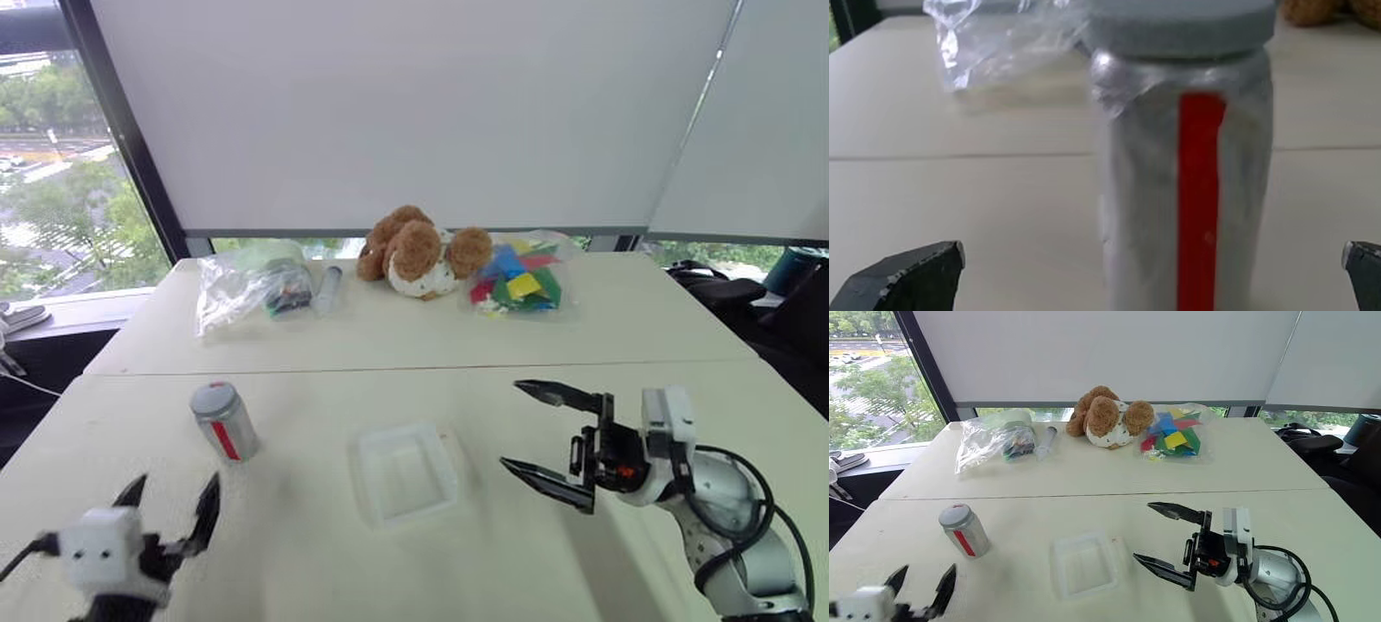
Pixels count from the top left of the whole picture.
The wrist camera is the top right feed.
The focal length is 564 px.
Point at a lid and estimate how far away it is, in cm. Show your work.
Pixel: (1180, 20)
Endpoints: (1089, 23), (1273, 23)
Size in pixels = 1273 - 1089 = 184 px
Real size ~ 4.2 cm
Depth = focal length * real size / size in pixels = 564 * 4.2 / 184 = 12.9 cm
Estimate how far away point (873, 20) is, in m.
0.67
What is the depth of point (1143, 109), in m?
0.13
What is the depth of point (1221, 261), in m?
0.15
